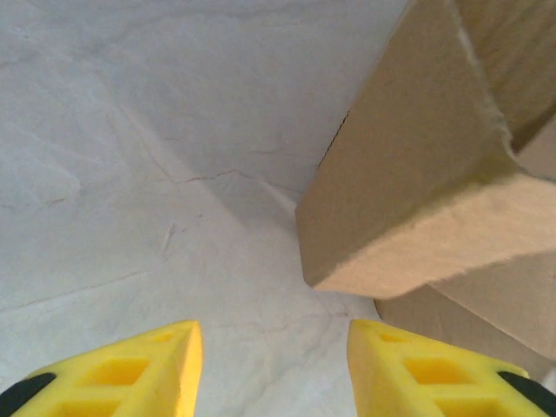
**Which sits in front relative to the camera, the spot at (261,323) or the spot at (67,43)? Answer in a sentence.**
The nearer one is the spot at (261,323).

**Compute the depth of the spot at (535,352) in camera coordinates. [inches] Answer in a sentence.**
The depth is 7.8 inches.

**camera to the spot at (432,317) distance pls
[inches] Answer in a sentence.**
The depth is 7.6 inches.

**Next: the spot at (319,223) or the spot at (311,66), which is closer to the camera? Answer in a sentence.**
The spot at (319,223) is nearer.

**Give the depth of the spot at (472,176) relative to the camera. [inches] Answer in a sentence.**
I'd say 2.4 inches.

